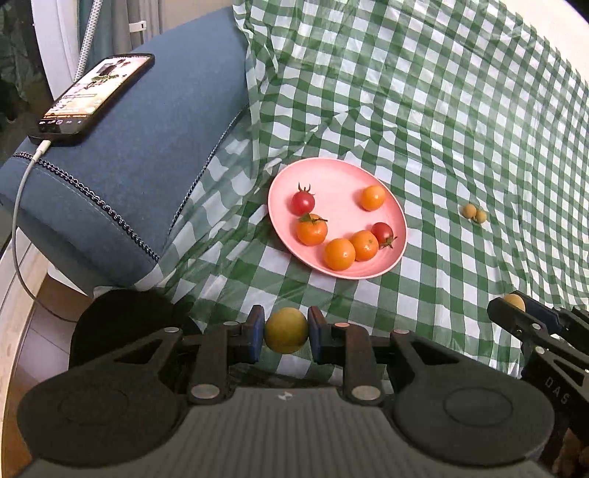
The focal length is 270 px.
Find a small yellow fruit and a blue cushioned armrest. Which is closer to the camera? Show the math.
Small yellow fruit: at (286, 330), depth: about 12.6 cm
Blue cushioned armrest: at (147, 146), depth: about 21.3 cm
Comparison: 12.6 < 21.3
Closer to the camera: small yellow fruit
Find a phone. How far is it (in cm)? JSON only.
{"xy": [96, 96], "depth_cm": 18.1}
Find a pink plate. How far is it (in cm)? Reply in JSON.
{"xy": [342, 172], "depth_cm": 40.6}
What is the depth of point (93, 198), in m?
0.168
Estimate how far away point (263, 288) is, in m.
0.302
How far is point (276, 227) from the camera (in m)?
0.319
